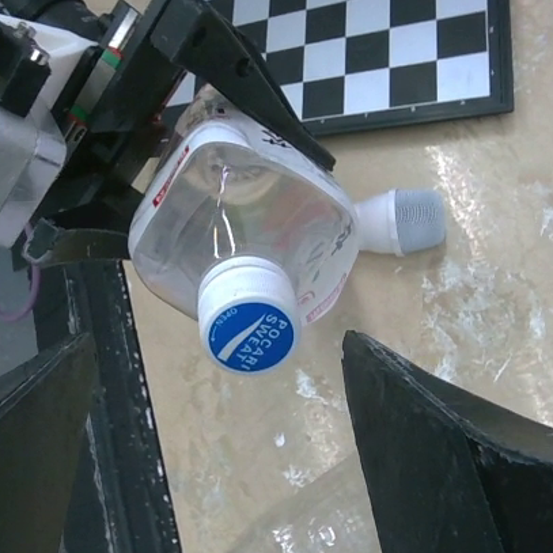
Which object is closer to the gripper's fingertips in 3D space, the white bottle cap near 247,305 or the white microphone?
the white bottle cap
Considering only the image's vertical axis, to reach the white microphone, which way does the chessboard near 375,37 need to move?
down
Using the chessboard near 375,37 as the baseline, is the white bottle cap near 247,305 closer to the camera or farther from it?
closer
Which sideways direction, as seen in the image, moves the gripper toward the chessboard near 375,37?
right
